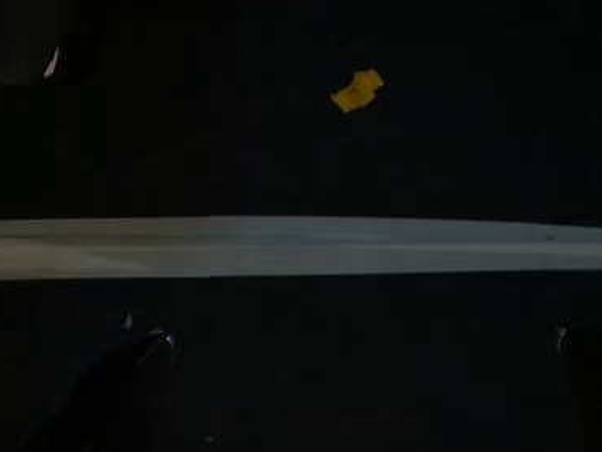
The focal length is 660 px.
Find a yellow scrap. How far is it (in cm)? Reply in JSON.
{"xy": [359, 91], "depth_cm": 54.5}
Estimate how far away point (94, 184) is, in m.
0.546
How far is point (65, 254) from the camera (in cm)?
57.0
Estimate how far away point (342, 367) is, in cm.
65.7
